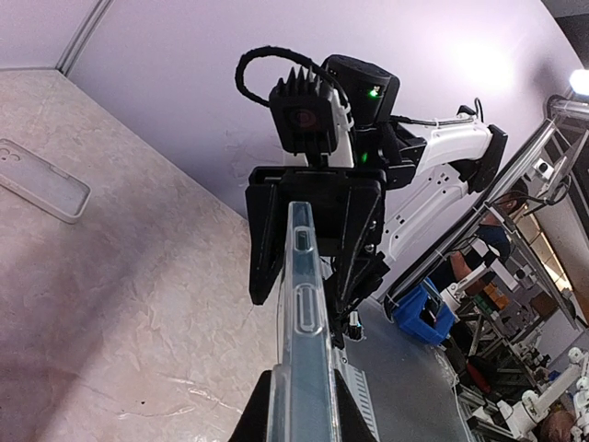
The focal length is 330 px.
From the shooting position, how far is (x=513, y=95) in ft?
2.100

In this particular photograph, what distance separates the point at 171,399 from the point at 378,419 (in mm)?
321

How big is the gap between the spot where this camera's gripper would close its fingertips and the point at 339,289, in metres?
0.093

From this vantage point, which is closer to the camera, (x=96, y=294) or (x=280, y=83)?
(x=280, y=83)

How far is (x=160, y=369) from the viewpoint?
260 mm

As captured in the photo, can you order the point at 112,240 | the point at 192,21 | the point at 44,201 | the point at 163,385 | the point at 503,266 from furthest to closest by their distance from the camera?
1. the point at 503,266
2. the point at 192,21
3. the point at 112,240
4. the point at 44,201
5. the point at 163,385

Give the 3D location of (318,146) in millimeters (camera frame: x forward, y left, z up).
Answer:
(197, -14, 46)

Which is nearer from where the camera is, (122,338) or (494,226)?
(122,338)

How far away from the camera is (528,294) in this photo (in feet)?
10.136

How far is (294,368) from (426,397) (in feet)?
2.198

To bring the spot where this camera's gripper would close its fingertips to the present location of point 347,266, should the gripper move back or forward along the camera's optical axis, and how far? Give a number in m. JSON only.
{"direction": "forward", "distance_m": 0.091}

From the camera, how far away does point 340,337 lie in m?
0.529

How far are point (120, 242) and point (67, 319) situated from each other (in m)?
0.138

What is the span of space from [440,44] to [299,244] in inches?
28.04

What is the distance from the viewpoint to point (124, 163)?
0.483m

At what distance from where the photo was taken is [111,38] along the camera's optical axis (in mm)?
583

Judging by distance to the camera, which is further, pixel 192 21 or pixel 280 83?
pixel 192 21

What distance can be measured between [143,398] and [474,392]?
0.867m

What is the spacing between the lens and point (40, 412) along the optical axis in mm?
148

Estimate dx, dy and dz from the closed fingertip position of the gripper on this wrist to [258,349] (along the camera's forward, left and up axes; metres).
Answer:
(0.288, 0.048, -0.108)

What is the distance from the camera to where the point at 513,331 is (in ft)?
9.878

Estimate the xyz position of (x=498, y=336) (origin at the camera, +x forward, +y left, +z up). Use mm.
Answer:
(3106, -2349, -1330)

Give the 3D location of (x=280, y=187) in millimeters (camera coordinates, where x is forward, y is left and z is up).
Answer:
(222, 11, 23)

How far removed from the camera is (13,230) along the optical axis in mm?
234

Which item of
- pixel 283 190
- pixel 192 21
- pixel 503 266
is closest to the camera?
pixel 283 190

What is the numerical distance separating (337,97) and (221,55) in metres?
0.539

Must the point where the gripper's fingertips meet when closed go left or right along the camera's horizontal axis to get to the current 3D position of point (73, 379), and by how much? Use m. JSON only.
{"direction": "left", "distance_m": 0.172}
